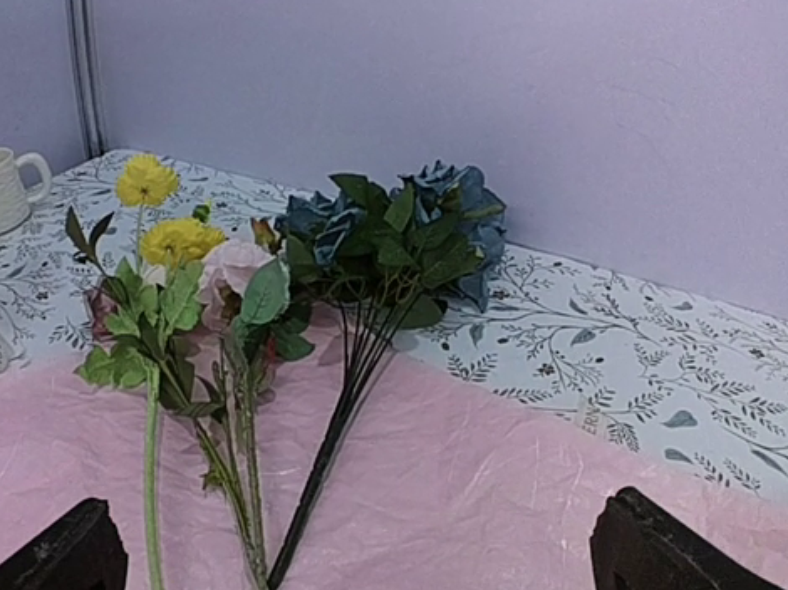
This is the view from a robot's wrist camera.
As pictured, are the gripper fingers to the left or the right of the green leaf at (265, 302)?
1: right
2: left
1

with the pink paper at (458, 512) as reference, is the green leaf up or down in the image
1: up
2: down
1

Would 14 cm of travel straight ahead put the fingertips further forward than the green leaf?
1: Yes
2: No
2

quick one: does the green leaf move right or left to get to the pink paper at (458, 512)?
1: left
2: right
2

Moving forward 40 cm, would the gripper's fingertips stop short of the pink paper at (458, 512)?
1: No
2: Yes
1

